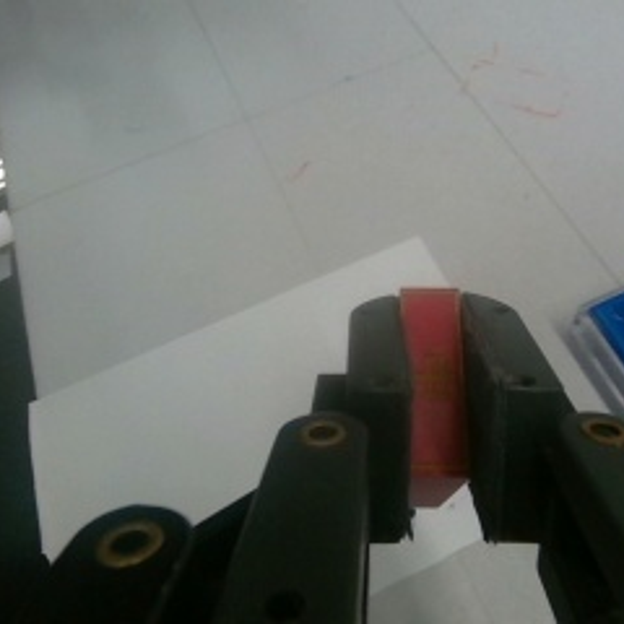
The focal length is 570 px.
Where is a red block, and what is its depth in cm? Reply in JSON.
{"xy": [430, 305], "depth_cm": 10.8}
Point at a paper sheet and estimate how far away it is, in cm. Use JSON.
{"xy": [152, 435], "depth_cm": 18.5}
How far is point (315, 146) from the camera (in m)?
0.238
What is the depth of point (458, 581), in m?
0.157
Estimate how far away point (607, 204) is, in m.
0.212
